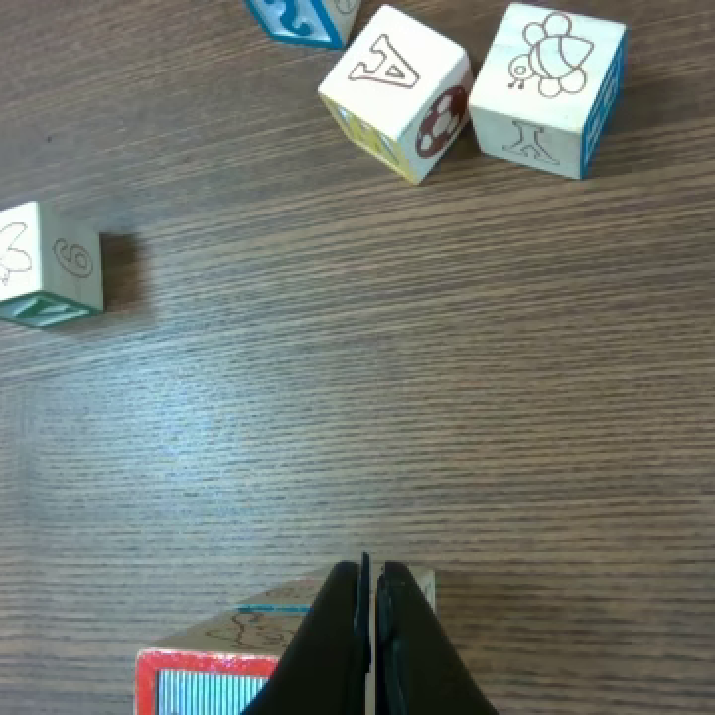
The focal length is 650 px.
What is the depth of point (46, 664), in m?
0.208
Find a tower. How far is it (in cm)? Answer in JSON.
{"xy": [209, 686], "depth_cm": 9.6}
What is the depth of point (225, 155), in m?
0.221
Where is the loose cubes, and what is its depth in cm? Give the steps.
Pixel: (394, 90)
Opposite edges: (345, 51), (461, 132)
Apparent size = sqrt((461 - 345)^2 + (132 - 51)^2) = 141 px
Actual size ≈ 4.0 cm
Depth = focal length * actual size / apparent size = 650 * 4.0 / 141 = 18.4 cm
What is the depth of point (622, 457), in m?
0.169
